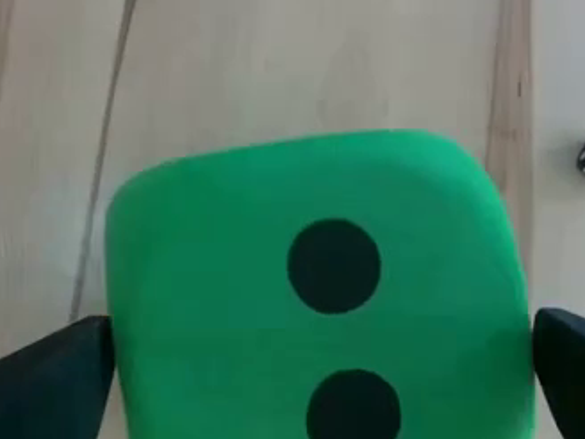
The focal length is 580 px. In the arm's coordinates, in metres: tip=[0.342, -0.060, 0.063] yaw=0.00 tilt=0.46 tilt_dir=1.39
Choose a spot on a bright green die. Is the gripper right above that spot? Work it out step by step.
Bright green die: pixel (321, 348)
Going straight down, the gripper lands at: (338, 346)
Gap right in the picture: about -0.005 m
Gap up in the picture: about 0.000 m
Picture right, in the arm's axes = (cos(yaw), sin(yaw)) = (cos(0.00), sin(0.00)) = (1.000, 0.000)
Picture up, in the arm's axes = (-sin(yaw), cos(yaw)) = (0.000, 1.000)
Move = gap right * picture right + gap up * picture up = -0.005 * (1.000, 0.000) + 0.000 * (0.000, 1.000) = (-0.005, 0.000) m
Target = tip + move = (0.342, -0.060) + (-0.005, 0.000) = (0.337, -0.060) m
Length of the move = sqrt((-0.005)^2 + 0.000^2) = 0.005 m
Lined up (within 0.02 m)? 0.005 < 0.02, so yes
